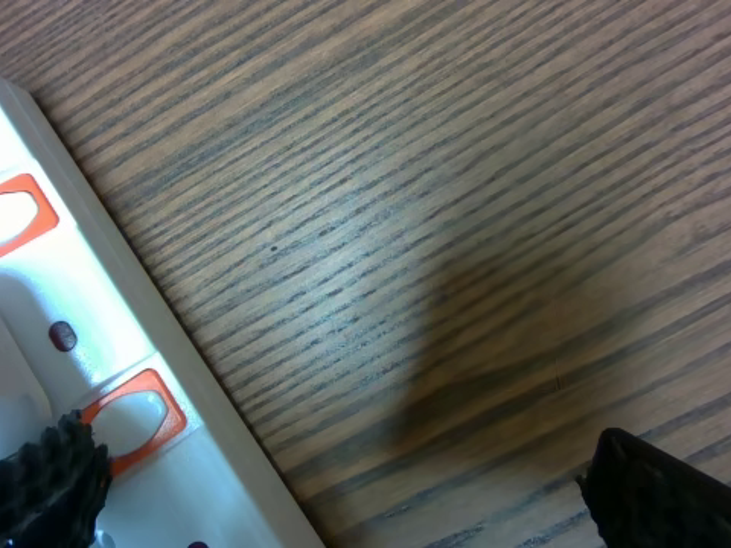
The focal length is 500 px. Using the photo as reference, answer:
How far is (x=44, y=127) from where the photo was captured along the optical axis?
127 millimetres

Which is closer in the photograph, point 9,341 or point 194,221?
point 9,341

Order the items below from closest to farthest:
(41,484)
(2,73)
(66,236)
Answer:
(41,484)
(66,236)
(2,73)

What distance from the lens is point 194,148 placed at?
0.130m

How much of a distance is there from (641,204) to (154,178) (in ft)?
0.402

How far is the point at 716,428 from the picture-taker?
0.374 feet

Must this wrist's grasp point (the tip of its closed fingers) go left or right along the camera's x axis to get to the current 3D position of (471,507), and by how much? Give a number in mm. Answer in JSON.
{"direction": "right", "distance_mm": 28}

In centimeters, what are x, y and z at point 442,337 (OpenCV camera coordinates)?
(1.9, 1.5, 12.1)

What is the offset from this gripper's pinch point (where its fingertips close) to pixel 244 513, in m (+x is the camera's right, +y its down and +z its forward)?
(-0.023, 0.016, 0.009)

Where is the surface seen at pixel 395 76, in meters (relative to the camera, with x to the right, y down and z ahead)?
(0.007, -0.050, 0.125)

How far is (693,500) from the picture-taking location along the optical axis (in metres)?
0.070

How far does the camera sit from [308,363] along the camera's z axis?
124 mm

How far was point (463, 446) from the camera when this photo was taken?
0.393 ft

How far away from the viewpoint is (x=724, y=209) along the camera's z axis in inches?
4.54

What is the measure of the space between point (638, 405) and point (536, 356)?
1.00 inches

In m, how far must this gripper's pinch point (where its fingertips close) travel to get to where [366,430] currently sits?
0.028

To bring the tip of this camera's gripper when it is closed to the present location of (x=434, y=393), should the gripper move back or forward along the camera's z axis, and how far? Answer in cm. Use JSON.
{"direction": "forward", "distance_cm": 2.6}

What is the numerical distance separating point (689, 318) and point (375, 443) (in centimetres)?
7.9

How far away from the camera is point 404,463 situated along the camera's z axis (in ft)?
0.397

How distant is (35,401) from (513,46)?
13.0 centimetres

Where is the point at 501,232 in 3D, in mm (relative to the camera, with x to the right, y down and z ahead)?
(33, -10, 121)

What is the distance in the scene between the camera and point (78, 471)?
0.272ft

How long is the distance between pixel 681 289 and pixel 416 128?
0.240 feet

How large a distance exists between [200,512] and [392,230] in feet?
0.250

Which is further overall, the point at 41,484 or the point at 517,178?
the point at 517,178

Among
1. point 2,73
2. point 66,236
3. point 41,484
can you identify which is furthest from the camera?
point 2,73

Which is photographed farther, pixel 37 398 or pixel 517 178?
pixel 517 178
